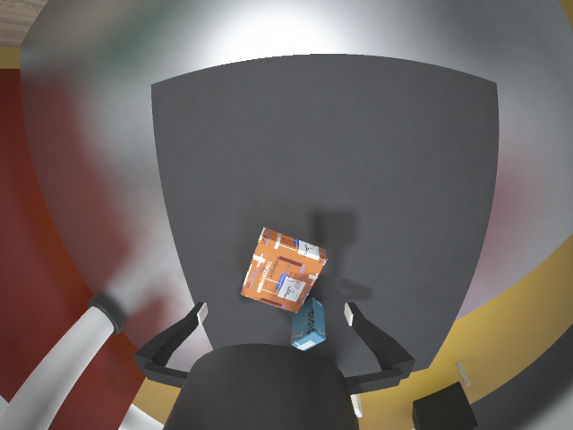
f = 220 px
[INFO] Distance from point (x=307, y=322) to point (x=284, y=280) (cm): 5.5 cm
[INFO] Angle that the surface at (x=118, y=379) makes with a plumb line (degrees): 0°
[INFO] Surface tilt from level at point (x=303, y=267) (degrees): 0°
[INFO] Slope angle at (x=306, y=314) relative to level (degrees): 90°
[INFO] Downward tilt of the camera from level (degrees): 70°
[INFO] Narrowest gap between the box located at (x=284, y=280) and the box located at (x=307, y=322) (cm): 0.6 cm
